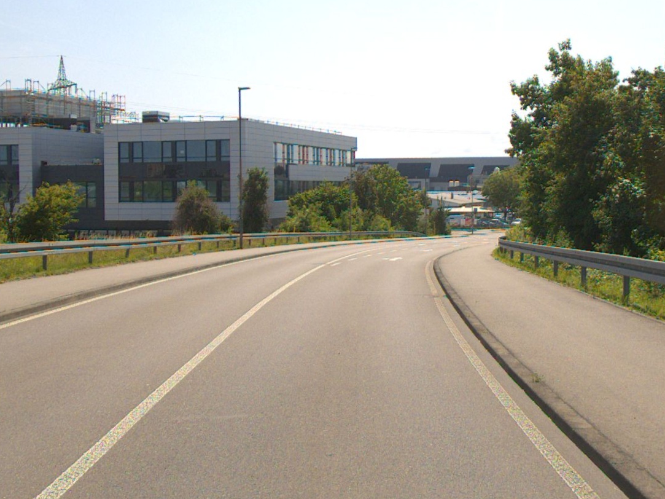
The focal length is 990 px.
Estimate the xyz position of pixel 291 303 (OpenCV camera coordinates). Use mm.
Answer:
(-724, 920, 17719)

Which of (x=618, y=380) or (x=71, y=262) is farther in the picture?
(x=71, y=262)

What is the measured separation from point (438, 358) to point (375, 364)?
0.93 m

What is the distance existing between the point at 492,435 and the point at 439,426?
518 millimetres

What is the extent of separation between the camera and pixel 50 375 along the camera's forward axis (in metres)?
9.41

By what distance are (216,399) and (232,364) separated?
1.91m

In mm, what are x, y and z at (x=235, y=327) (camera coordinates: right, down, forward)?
(-1329, 1018, 13671)

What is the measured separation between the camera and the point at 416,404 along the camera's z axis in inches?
317

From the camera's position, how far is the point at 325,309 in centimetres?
1673

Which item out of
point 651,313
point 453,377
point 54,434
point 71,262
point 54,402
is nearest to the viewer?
point 54,434

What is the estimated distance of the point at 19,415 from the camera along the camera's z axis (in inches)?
295

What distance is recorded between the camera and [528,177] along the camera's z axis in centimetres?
5260

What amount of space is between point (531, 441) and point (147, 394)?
3289 millimetres

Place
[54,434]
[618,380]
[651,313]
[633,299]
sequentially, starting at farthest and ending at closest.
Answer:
[633,299], [651,313], [618,380], [54,434]

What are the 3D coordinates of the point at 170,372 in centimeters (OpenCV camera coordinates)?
(-155, 111, 956)

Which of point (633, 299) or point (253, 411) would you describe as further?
point (633, 299)

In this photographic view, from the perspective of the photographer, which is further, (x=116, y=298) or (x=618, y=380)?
(x=116, y=298)

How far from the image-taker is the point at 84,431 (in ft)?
22.7

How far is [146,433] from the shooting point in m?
6.96

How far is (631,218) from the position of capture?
2898cm

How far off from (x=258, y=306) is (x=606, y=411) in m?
10.1

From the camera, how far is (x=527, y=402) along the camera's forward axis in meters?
8.29

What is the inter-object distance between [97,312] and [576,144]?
25.6m
